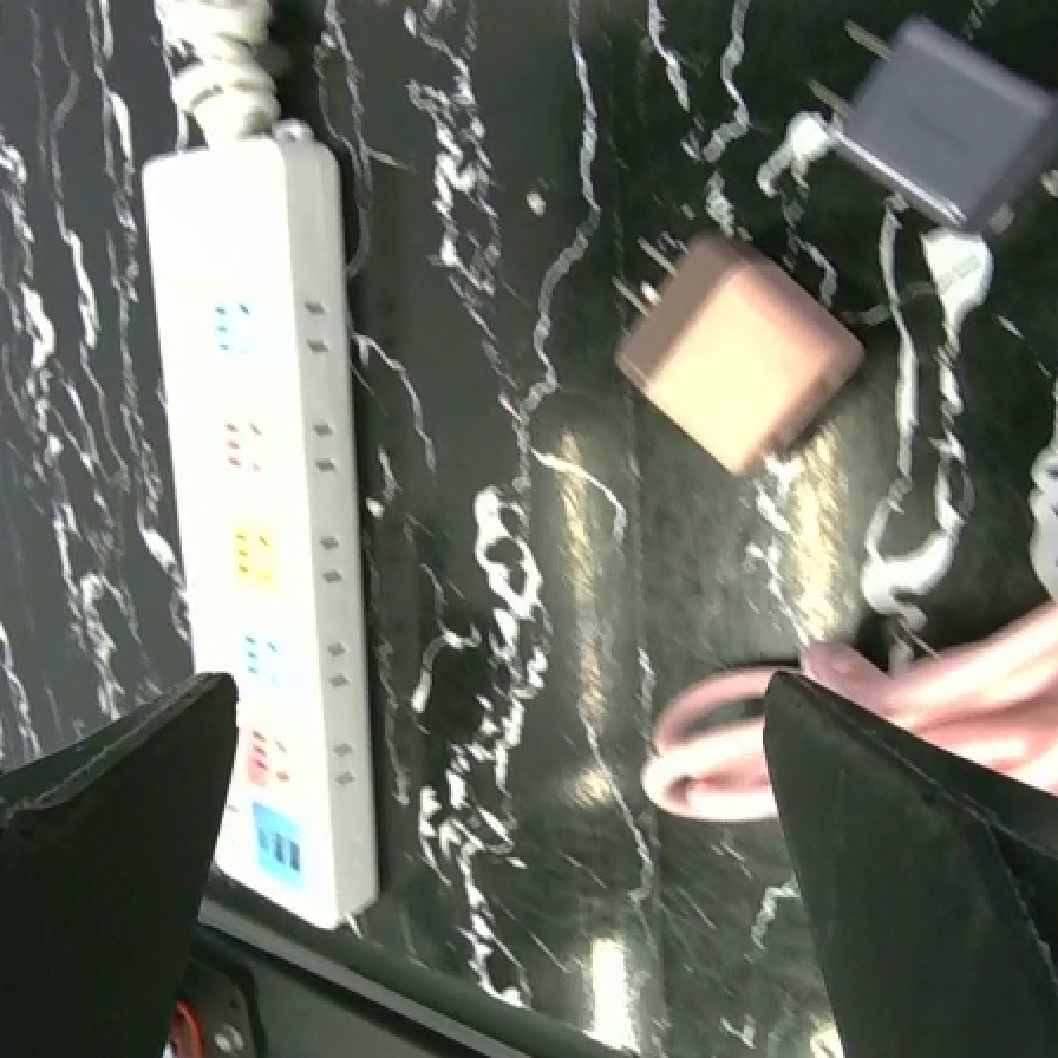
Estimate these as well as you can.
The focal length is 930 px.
With the gripper opened to 0.83 inches, will the plug @ <738, 353> fit between the fingers? Write 1 for yes and 0 for no.

0

